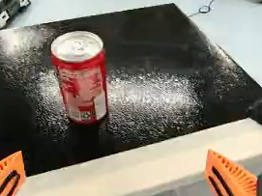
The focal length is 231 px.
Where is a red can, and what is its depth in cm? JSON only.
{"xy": [81, 80], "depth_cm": 24.5}
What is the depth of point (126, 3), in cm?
232.7
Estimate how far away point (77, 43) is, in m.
0.247
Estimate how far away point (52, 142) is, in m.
0.281
